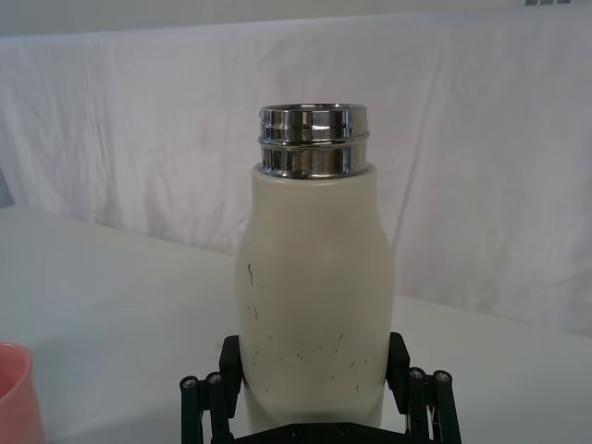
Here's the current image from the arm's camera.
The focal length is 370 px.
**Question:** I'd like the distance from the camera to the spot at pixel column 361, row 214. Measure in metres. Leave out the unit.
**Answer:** 0.13

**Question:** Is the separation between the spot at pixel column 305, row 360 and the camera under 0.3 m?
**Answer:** Yes

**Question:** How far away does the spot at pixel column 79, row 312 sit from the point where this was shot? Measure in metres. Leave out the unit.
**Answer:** 0.39

